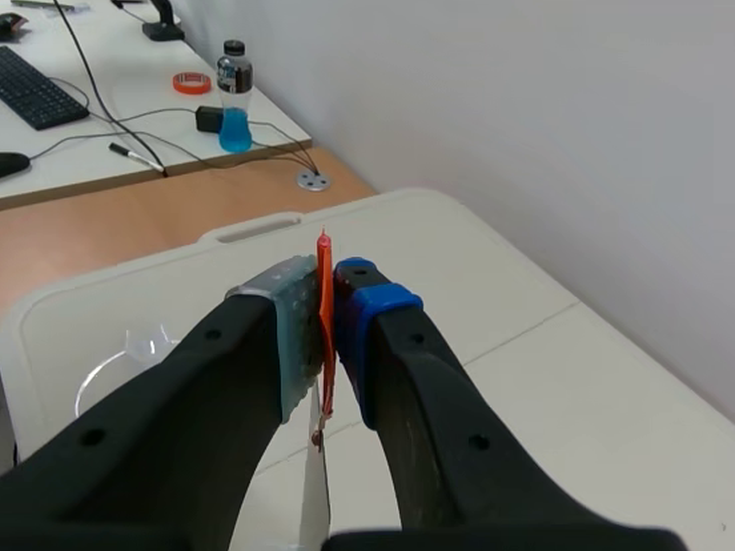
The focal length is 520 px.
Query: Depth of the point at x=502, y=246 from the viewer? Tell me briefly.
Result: Relative to the camera, the point at x=502, y=246 sits at a depth of 65.5 centimeters.
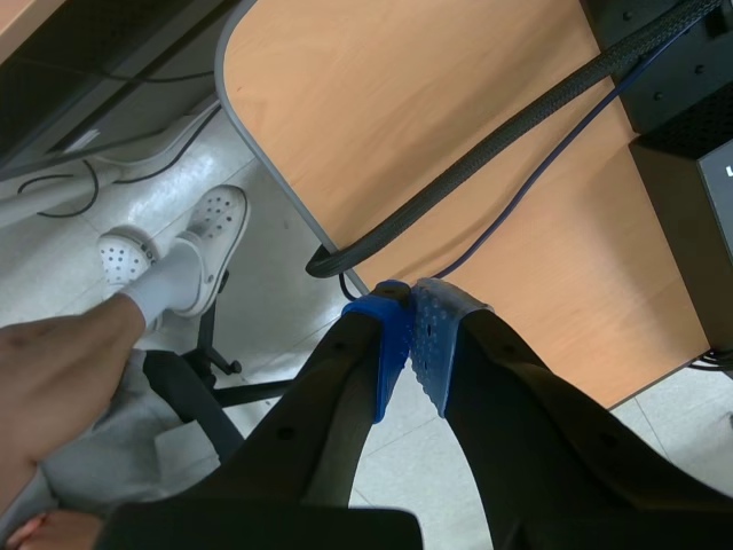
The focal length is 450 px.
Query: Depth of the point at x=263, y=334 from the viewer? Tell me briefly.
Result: Relative to the camera, the point at x=263, y=334 sits at a depth of 128.2 centimeters.
